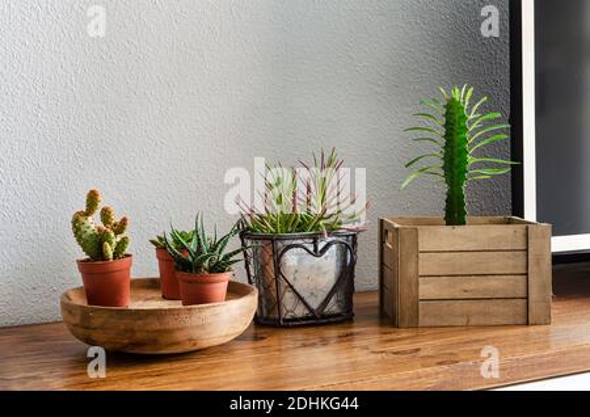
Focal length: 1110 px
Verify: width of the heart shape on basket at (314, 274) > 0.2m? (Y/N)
N
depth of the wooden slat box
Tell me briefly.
Depth: 1.27m.
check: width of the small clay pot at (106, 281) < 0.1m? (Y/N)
Y
